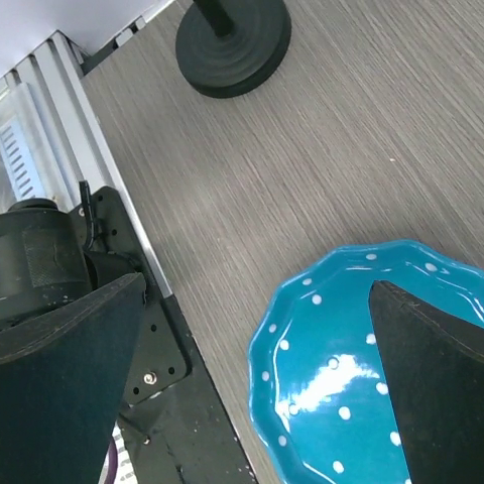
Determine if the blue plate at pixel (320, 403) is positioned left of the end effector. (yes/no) No.
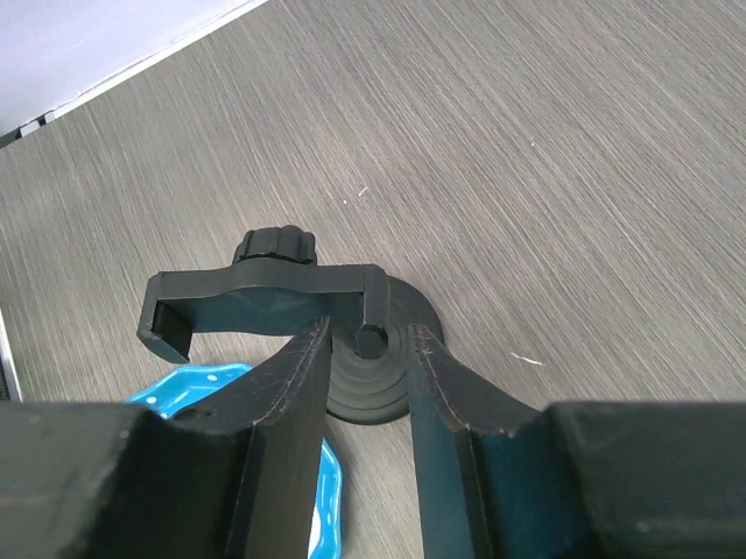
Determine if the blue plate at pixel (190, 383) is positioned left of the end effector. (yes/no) Yes.
